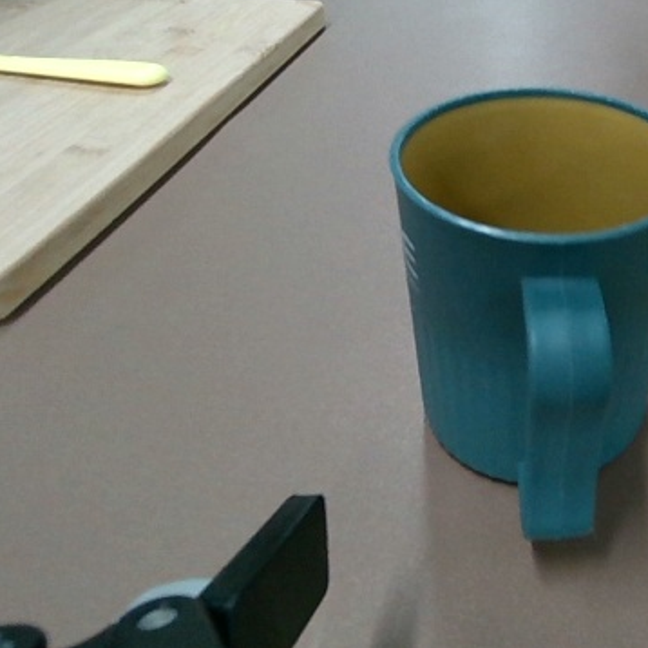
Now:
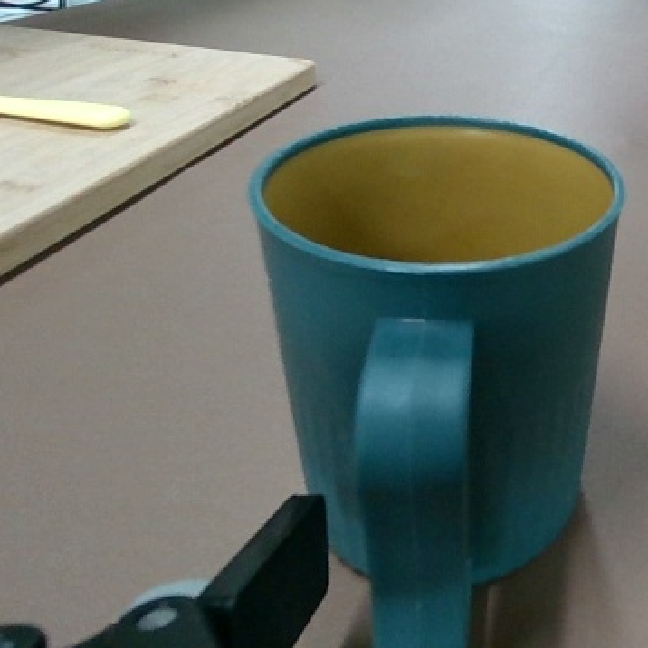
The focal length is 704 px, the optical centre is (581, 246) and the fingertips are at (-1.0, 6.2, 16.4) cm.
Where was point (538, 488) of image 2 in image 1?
[628, 400]
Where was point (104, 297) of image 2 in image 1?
[193, 253]
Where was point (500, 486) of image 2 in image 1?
[605, 400]
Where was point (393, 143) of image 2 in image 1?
[488, 115]
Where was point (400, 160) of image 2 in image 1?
[490, 130]
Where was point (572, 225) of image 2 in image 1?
out of view
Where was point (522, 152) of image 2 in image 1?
[595, 120]
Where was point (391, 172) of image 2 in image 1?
[487, 142]
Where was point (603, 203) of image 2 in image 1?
out of view
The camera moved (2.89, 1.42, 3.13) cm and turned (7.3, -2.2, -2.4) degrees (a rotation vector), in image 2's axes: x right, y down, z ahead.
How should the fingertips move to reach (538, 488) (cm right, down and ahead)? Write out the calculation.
Match in image 1: (628, 400)
Lens distortion: small
Corrected for the turn = (628, 400) rotated by (-7.3, 2.2, 2.4) degrees = (649, 500)
Shift in x = 649 - 538 = 111 px
Pixels from centre = 649 - 581 = 68 px
Depth = (focal length * move right - pixels from centre * move ahead) / shift = (704 * 2.89 - 68 * 3.13) / 111 = (2034.56 - 212.84) / 111 = 1821.72 / 111 = 16.4 cm
Right of the camera = (x - centre x) * depth / focal length = (538 - 581) * 16.4 / 704 = -1.0 cm
Down from the camera = (y - centre y) * depth / focal length = (488 - 246) * 16.4 / 704 = 5.6 cm
Offset = (right, down, depth) - fingertips = (-1.0, 5.6, 16.4) - (-1.0, 6.2, 16.4) = (0.0, -0.6, 0.0) cm
Between the fingers? yes
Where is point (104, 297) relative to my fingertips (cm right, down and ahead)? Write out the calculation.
Match in image 1: (193, 253)
Lens distortion: small
Corrected for the turn = (193, 253) rotated by (-7.3, 2.2, 2.4) degrees = (223, 327)
Shift in x = 223 - 104 = 119 px
Pixels from centre = 223 - 581 = -358 px
Depth = (focal length * move right - pixels from centre * move ahead) / shift = (704 * 2.89 - (-358) * 3.13) / 119 = (2034.56 - (-1120.54)) / 119 = 3155.1 / 119 = 26.5 cm
Right of the camera ~ -18.2 cm
Down from the camera ~ 1.9 cm
Offset = (right, down, depth) - fingertips = (-18.2, 1.9, 26.5) - (-1.0, 6.2, 16.4) = (-17.2, -4.3, 10.1) cm
Between the fingers? no
